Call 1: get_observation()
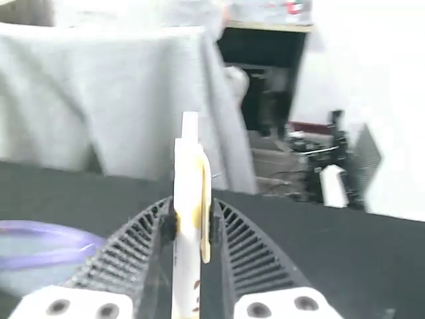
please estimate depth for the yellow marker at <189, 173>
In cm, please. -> 12.6
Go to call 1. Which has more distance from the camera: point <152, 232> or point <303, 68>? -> point <303, 68>
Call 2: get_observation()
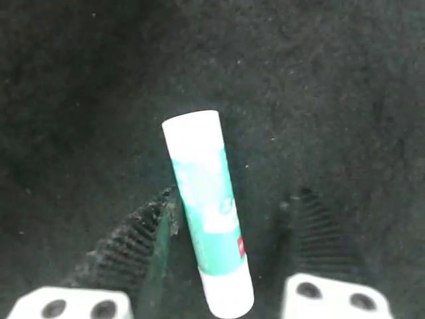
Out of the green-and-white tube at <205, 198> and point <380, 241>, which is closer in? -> green-and-white tube at <205, 198>
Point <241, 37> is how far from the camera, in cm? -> 11.7
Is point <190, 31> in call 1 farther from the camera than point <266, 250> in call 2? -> Yes
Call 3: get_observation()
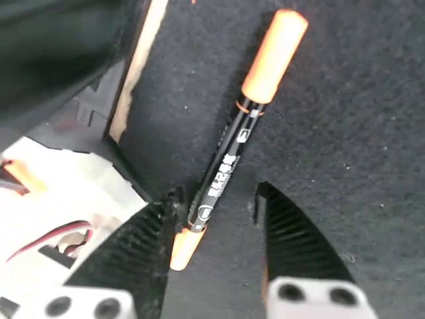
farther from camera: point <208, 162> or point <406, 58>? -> point <208, 162>
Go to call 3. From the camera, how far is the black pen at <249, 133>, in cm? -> 11.3
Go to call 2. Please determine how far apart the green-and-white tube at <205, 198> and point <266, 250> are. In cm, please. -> 4.4
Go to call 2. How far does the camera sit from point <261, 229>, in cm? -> 13.7
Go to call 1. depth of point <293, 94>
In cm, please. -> 154.6
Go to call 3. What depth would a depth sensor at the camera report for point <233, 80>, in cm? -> 10.9
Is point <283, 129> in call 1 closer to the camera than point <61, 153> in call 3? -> No
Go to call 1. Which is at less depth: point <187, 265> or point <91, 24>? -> point <187, 265>
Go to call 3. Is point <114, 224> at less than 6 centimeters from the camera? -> No
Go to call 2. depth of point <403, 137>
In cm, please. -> 13.2
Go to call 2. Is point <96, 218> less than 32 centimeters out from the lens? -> Yes
